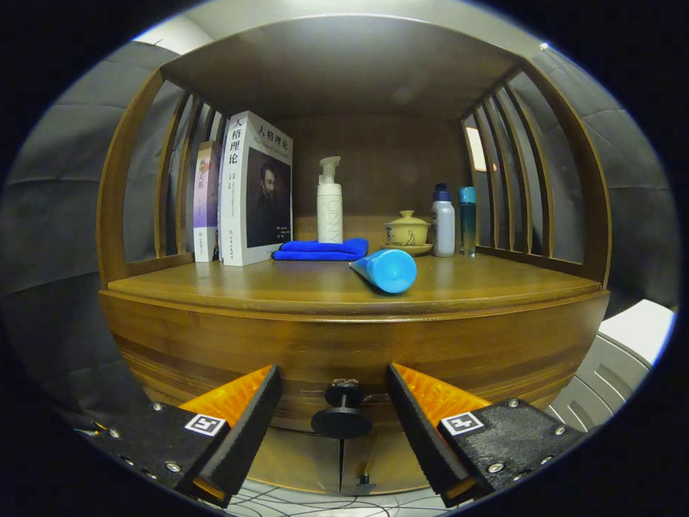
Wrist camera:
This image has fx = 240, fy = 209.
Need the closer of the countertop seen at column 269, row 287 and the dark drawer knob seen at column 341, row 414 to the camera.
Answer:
the dark drawer knob
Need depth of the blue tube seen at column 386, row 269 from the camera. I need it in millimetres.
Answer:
Approximately 162 millimetres.
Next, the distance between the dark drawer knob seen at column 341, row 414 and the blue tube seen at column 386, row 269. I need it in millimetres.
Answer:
Close to 110 millimetres.
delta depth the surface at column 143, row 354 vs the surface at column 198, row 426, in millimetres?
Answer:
I'd say 96 millimetres.
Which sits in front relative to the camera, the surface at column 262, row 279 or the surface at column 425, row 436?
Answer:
It looks like the surface at column 425, row 436 is nearer.
